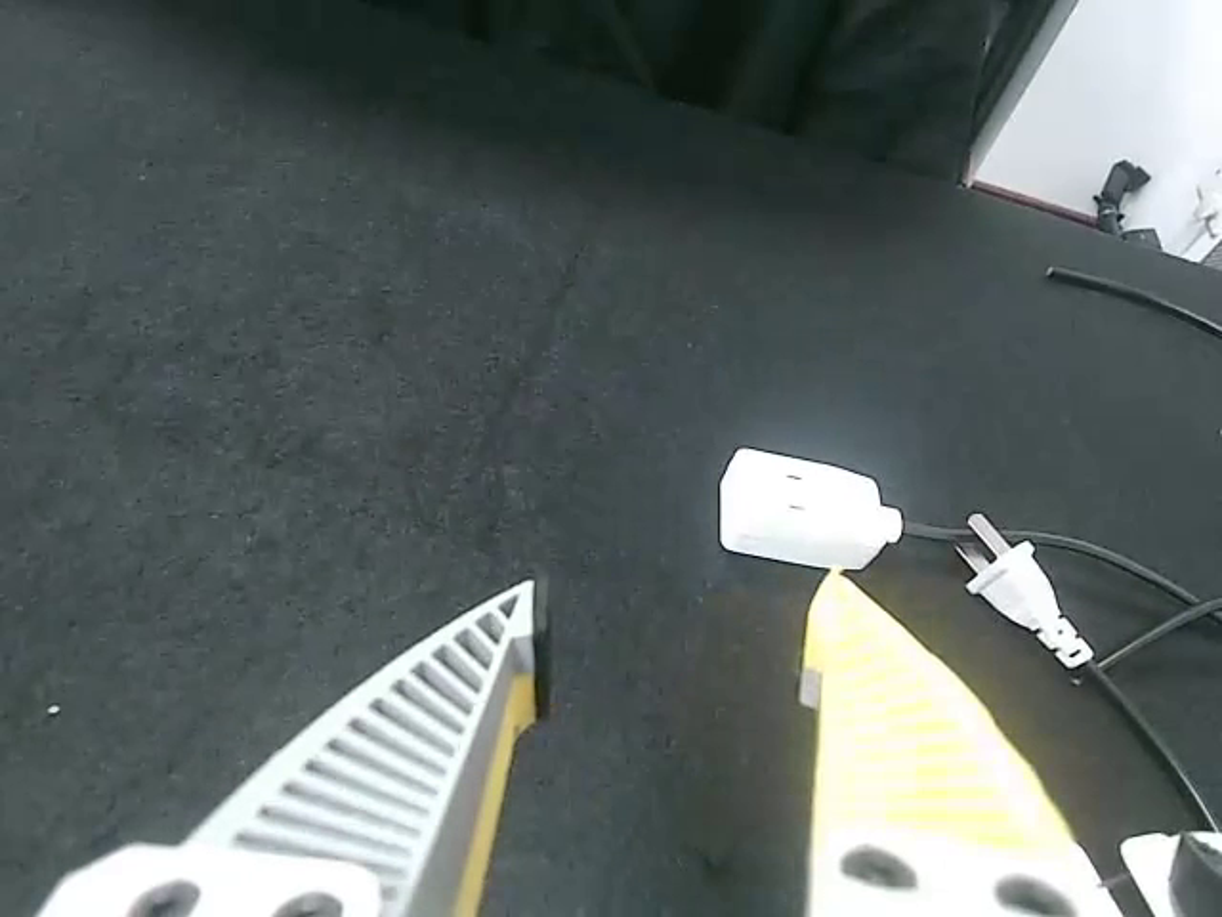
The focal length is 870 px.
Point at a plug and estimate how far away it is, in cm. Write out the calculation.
Pixel: (795, 511)
Edges: (720, 495), (899, 532)
Span in the image = √((899 - 720)² + (532 - 495)²) = 183 px
Actual span ≈ 5.7 cm
Distance from the camera = focal length × actual span / span in the image = 870 × 5.7 / 183 = 27.1 cm
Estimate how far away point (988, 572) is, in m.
0.273
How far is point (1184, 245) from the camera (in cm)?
130.7
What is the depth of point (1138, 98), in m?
1.324
